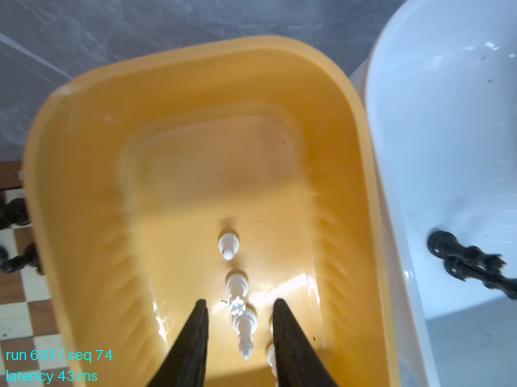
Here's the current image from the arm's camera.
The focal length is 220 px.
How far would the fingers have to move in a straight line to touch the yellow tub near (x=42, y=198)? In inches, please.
4.1 inches
